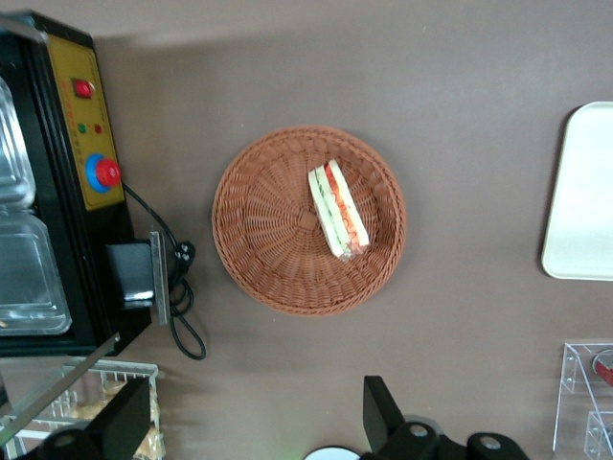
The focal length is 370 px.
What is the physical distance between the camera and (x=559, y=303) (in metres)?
0.600

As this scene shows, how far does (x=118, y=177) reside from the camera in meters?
0.574

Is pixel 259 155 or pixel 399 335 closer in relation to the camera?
pixel 259 155

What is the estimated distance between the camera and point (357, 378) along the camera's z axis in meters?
0.671

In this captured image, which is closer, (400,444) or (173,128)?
(400,444)

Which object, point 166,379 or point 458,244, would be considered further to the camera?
point 166,379

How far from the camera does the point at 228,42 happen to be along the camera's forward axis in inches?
21.69

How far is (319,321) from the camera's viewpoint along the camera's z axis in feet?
2.134

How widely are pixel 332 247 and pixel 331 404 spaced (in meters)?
0.359

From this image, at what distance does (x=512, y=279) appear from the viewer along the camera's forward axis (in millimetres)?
598

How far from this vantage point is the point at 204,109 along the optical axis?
579 mm

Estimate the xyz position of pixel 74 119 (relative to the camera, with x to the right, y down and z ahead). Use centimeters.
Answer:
(-32.2, -15.8, 50.6)

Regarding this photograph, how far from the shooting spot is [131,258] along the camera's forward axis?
579 mm

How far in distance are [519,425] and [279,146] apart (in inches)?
25.27

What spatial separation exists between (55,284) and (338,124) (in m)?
0.498

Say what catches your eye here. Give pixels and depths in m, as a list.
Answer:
- red button [101, 172]: 0.539 m
- round reddish-brown basket [259, 249]: 0.610 m
- cream tray [578, 192]: 0.551 m
- sandwich [337, 209]: 0.509 m

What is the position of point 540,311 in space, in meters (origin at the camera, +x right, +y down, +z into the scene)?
(0.380, 0.126, 0.606)

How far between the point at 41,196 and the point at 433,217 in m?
0.566
